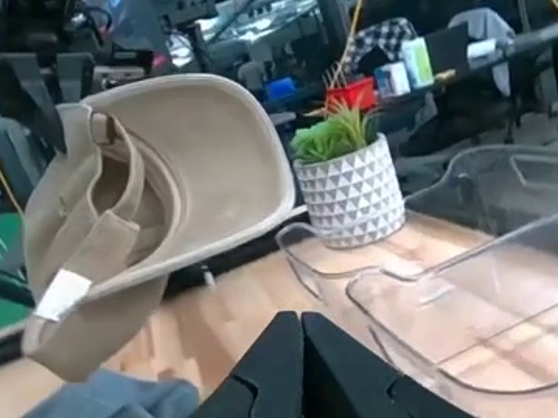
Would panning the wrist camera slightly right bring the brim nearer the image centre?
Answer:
No.
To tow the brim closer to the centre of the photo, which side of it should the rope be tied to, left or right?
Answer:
Right.
